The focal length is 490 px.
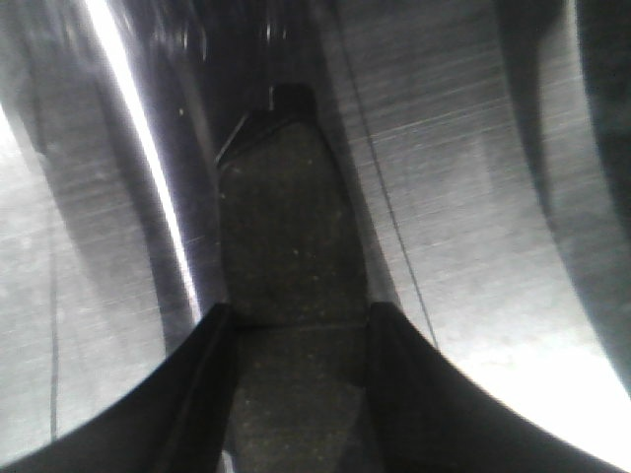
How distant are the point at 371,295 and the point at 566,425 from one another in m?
0.098

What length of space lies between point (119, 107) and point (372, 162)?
10.4cm

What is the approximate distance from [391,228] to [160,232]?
0.093 meters

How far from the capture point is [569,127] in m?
0.197

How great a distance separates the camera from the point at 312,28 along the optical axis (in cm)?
18.9

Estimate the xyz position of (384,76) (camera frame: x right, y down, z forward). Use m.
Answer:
(0.031, -0.053, 0.188)

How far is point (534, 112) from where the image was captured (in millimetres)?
196

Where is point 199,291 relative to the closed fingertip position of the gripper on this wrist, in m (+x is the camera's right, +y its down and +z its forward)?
(-0.039, -0.002, 0.062)

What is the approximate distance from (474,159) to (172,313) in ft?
0.436

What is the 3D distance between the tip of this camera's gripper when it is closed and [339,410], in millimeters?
19

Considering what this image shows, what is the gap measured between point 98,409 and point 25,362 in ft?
0.131

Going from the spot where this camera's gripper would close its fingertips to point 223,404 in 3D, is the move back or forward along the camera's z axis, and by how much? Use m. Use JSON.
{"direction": "back", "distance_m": 0.022}

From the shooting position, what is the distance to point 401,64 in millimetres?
188

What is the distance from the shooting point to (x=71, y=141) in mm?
200

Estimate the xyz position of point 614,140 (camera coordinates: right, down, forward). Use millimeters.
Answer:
(123, -29, 195)

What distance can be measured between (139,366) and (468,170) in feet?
0.489

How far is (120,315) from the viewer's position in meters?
0.197

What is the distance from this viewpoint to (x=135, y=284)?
19.7 centimetres

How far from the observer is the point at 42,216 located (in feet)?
0.652

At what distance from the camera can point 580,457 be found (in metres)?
0.061

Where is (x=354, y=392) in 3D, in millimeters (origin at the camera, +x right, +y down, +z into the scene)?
(12, 42, 115)

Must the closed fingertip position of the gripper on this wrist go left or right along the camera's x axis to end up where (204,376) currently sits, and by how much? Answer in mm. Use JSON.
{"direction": "left", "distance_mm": 17}
